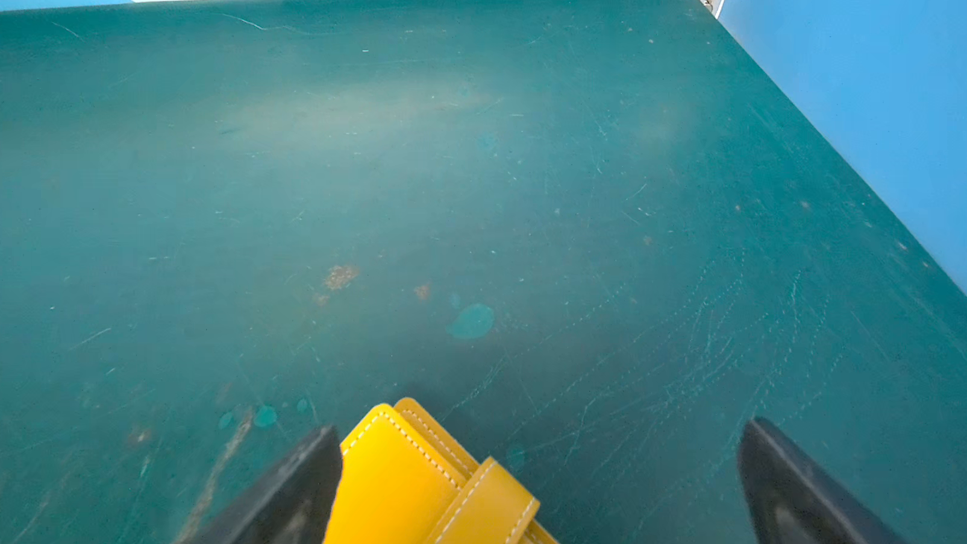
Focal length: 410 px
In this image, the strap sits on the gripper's left.
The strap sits 123 mm from the camera.
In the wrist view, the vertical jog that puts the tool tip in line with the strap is 50 mm down.
